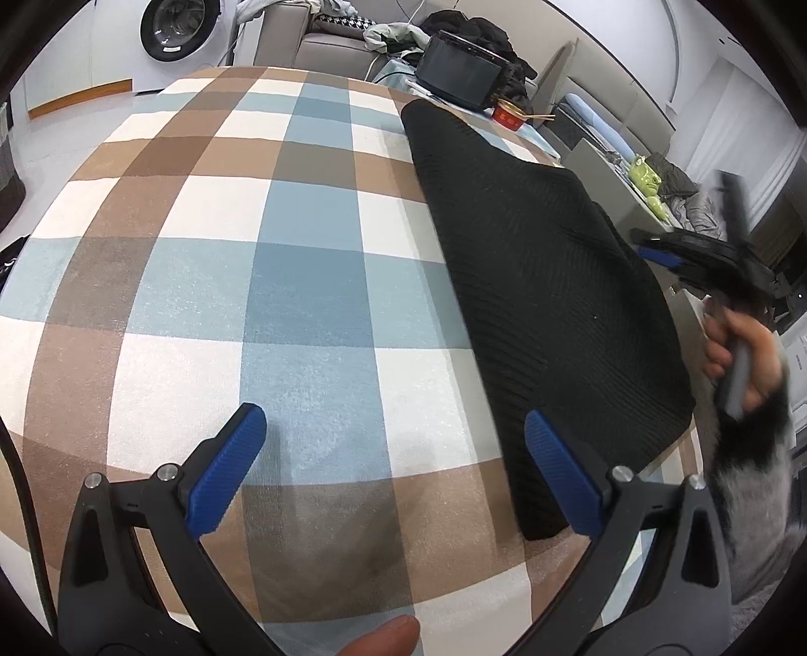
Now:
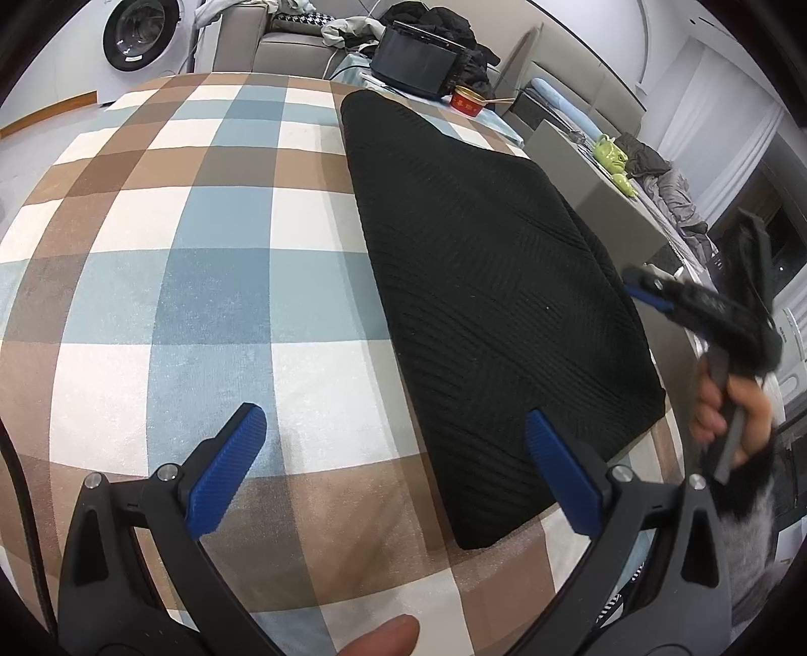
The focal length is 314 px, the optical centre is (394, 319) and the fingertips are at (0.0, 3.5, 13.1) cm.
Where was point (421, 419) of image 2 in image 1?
[498, 423]
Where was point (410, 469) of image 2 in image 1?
[487, 473]
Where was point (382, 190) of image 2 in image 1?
[450, 200]
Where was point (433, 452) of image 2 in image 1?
[506, 457]
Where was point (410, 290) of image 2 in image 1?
[483, 297]
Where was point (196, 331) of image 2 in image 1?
[291, 330]
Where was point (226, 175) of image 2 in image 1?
[304, 172]
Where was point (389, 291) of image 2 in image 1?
[466, 300]
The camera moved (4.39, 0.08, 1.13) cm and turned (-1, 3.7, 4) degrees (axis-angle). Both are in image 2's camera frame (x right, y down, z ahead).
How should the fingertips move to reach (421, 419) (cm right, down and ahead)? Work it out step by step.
Same point in image 1: (498, 423)
Lens distortion: too large to triangulate
Depth ≈ 15.7 cm
Right of the camera ≈ 1.4 cm
Down from the camera ≈ 5.2 cm
Offset = (right, down, depth) - fingertips = (1.4, 5.2, 15.7) - (0.0, 3.5, 13.1) = (1.4, 1.7, 2.6) cm
Between the fingers? no
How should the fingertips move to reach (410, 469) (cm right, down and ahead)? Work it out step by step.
Same point in image 1: (487, 473)
Lens distortion: too large to triangulate
Depth ≈ 15.6 cm
Right of the camera ≈ 0.8 cm
Down from the camera ≈ 8.2 cm
Offset = (right, down, depth) - fingertips = (0.8, 8.2, 15.6) - (0.0, 3.5, 13.1) = (0.8, 4.7, 2.5) cm
Between the fingers? no
